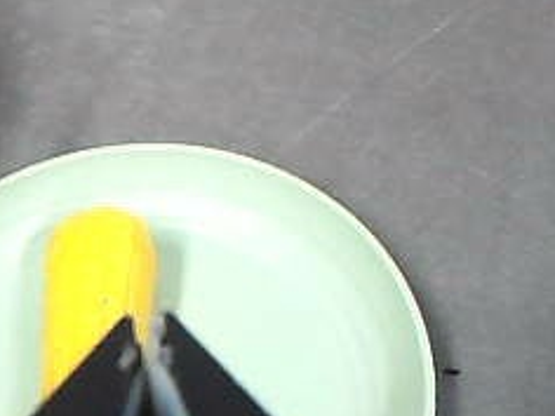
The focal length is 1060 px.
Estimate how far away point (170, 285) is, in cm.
40.2
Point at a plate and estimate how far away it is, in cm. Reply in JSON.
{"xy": [321, 283], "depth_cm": 39.0}
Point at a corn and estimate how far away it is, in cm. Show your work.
Pixel: (95, 292)
Endpoints: (44, 301), (154, 304)
Apparent size = sqrt((154 - 44)^2 + (304 - 301)^2) = 110 px
True size: about 3.9 cm
Distance from the camera = focal length * true size / apparent size = 1060 * 3.9 / 110 = 37.6 cm
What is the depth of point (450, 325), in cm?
38.5
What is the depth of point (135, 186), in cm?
42.3
